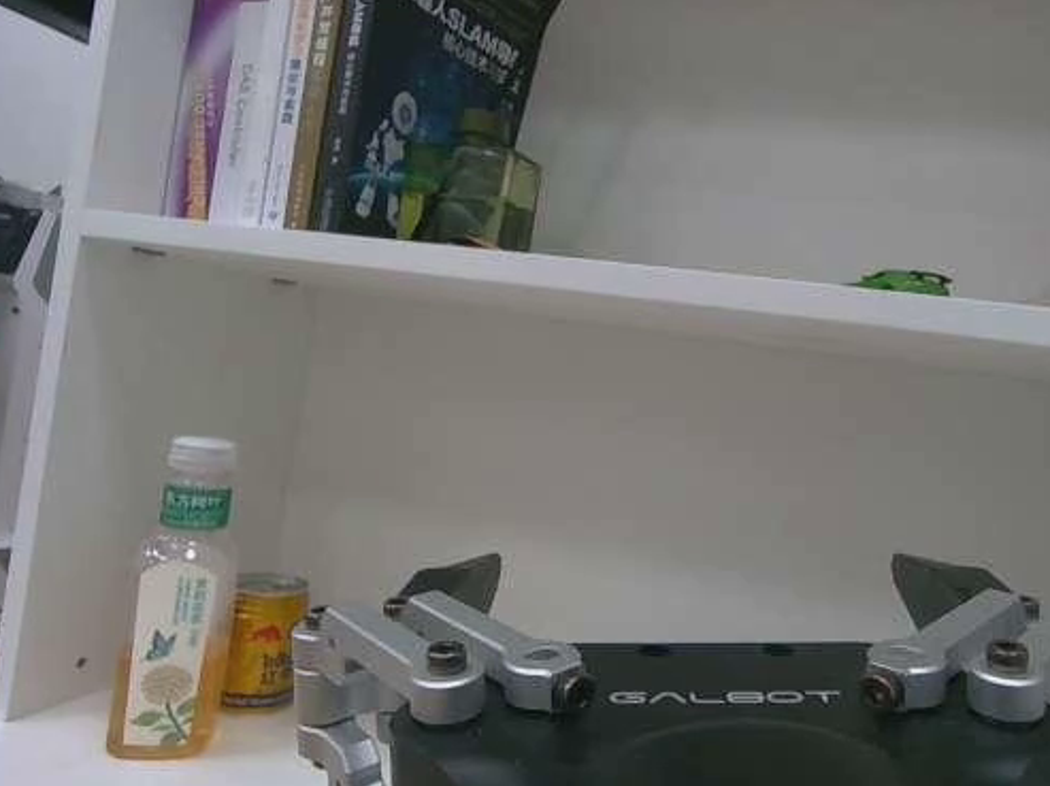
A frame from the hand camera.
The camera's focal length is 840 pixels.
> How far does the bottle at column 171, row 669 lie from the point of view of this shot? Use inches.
~21 inches
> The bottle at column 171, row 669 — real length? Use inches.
~8 inches
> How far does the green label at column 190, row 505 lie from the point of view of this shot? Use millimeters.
~543 millimeters
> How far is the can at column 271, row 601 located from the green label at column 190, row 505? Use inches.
~4 inches
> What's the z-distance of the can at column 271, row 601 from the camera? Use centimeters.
~62 centimeters
